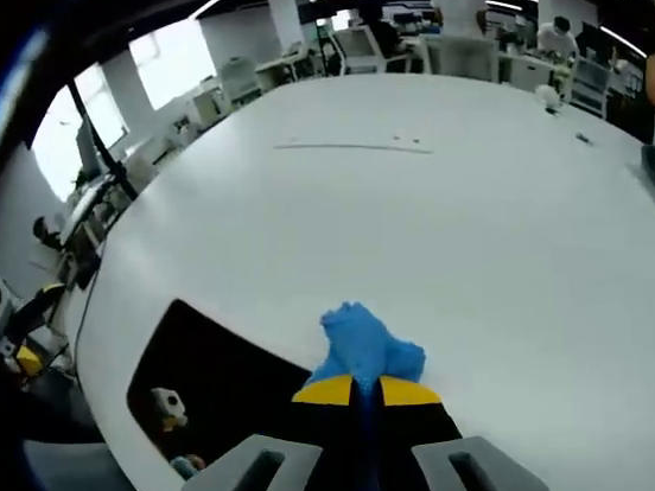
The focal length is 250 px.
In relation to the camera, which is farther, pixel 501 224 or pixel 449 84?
pixel 449 84

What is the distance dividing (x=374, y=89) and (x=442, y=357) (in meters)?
0.700

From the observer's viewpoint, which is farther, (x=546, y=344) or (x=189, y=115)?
(x=189, y=115)

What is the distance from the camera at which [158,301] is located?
27.0 centimetres

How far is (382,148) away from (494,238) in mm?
223

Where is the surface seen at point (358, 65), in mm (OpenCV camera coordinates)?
(206, -1465, 1637)

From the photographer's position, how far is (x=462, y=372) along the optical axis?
0.143 m

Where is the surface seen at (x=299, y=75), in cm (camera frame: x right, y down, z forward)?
(-48.2, -254.5, 310.1)

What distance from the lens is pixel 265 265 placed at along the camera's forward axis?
258 mm

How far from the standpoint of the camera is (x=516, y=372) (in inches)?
5.00

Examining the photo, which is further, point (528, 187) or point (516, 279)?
point (528, 187)

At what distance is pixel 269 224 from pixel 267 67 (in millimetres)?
3610

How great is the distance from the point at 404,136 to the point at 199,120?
4.523 meters

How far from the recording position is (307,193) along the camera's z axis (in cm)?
32.2

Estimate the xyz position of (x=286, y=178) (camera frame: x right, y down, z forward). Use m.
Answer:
(-0.062, -0.100, 0.363)

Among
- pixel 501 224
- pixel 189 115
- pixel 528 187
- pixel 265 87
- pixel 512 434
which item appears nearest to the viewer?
pixel 512 434

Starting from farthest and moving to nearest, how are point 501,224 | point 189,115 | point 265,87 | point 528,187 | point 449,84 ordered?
point 189,115 > point 265,87 > point 449,84 > point 528,187 > point 501,224

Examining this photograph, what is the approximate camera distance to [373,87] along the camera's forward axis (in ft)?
2.069

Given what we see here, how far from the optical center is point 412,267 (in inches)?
8.36

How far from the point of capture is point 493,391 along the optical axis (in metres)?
0.126

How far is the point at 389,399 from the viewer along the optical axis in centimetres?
7.9

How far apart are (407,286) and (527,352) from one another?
0.118 m

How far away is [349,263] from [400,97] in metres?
0.504
